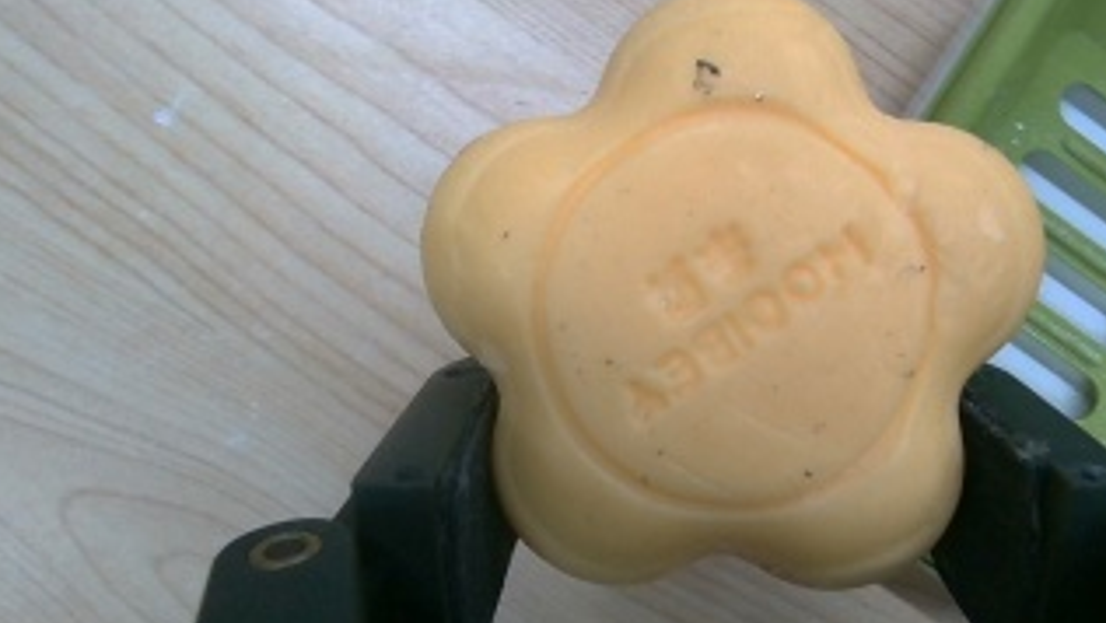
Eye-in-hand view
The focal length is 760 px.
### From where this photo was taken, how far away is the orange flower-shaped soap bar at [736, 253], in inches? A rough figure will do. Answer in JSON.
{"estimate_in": 3}

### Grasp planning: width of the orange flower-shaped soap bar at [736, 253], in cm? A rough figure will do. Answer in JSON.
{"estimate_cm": 6}

